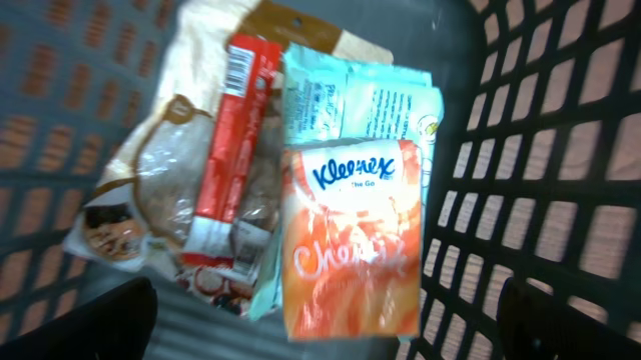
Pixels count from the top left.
### Compute the displacement from the fingertips to the colourful packet at (x=353, y=206) in the end-effector frame.
12 mm to the right, 11 mm up, 32 mm forward

### Ignoring left-right and up-down, how far ahead of the fingers along the gripper's axis is the pale green packet at (x=351, y=99)?
~70 mm

### In the wrist cam, what up/down offset separates the end effector's pointing axis from the pale green packet at (x=351, y=99)?
42 mm up

### By how much, and which way, is the pale green packet at (x=351, y=99) off to the side of the gripper?
13 mm to the right

